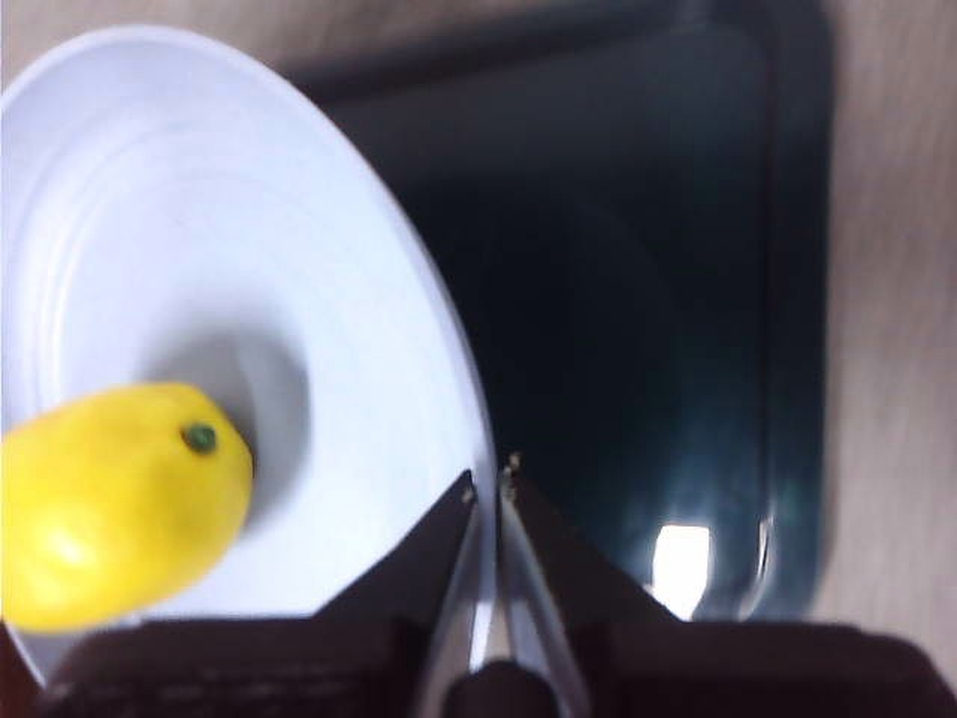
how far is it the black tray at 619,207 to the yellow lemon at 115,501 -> 0.141 metres.
